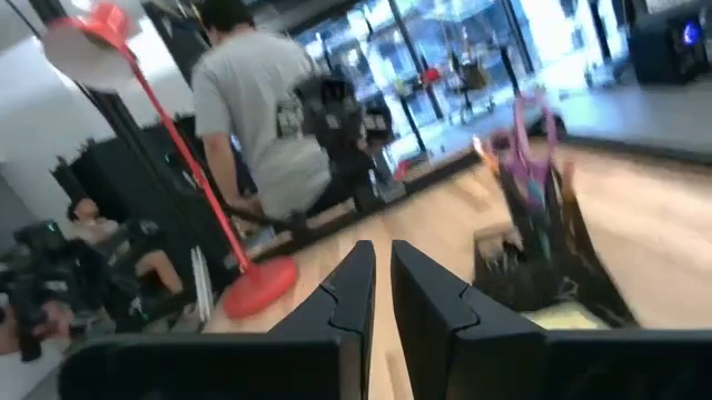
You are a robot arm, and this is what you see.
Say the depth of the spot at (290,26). 294.3 centimeters.
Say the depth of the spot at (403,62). 352.5 centimeters.
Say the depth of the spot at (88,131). 272.9 centimeters.
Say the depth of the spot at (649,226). 35.8 centimeters.
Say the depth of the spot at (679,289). 28.1 centimeters.
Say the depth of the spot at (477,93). 364.2 centimeters.
